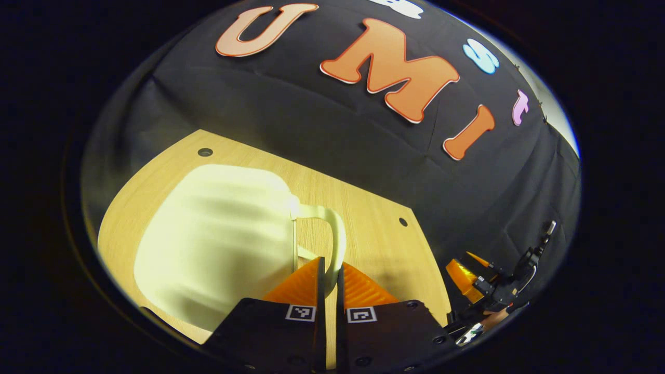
Depth comparison of the spot at pixel 226,80 and the spot at pixel 419,250: the farther is the spot at pixel 419,250.
Depth comparison of the spot at pixel 275,145 and the spot at pixel 336,180: the farther is the spot at pixel 336,180.
Depth comparison of the spot at pixel 252,109 and the spot at pixel 438,274: the farther is the spot at pixel 438,274.
Judging by eye, the spot at pixel 292,277 is 10.2 centimetres from the camera.
distance from the spot at pixel 292,277 to the spot at pixel 226,80 is roughly 62.8 centimetres
